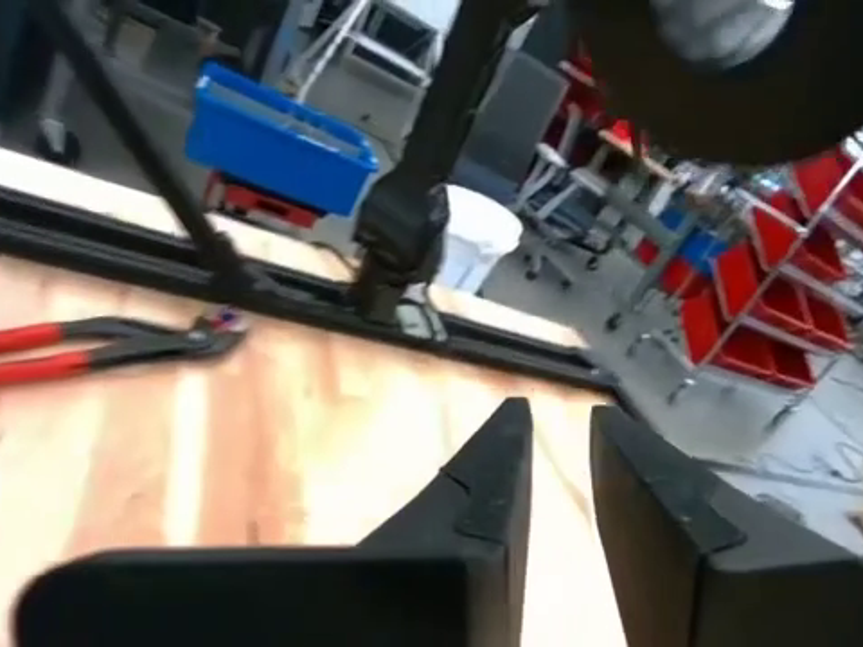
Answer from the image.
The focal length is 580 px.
> Left of the end effector or right of it, where's the pliers at (142,342)? Format: JSON
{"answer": "left"}
> What is the remaining forward travel for the fingers to reach the pliers at (142,342)? Measure in metres. Format: JSON
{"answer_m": 0.297}
